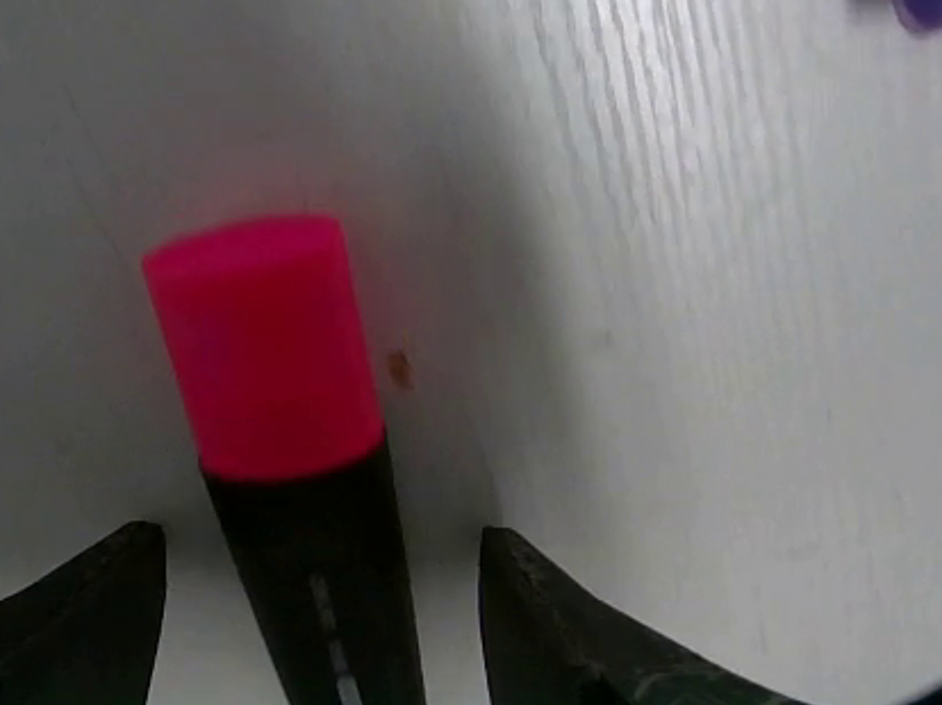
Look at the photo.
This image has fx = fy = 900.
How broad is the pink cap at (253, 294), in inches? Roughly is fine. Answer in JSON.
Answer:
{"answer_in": 1}
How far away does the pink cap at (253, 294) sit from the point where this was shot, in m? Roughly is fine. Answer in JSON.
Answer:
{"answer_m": 0.11}
